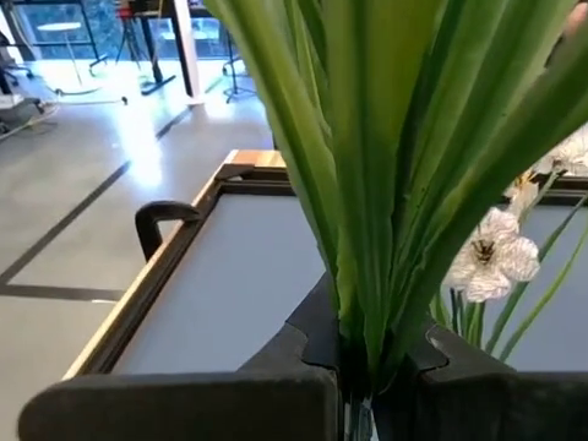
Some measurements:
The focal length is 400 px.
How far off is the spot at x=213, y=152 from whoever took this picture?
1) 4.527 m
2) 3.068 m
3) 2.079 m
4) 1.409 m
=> 2) 3.068 m
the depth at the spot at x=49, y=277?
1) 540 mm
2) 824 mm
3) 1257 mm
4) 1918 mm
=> 4) 1918 mm
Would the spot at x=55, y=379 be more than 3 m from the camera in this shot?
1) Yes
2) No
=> 2) No
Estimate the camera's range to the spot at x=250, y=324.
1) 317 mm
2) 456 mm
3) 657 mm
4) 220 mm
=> 2) 456 mm
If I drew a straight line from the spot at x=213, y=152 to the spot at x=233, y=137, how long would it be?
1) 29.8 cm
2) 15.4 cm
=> 1) 29.8 cm
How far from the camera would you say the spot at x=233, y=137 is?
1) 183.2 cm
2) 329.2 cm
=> 2) 329.2 cm
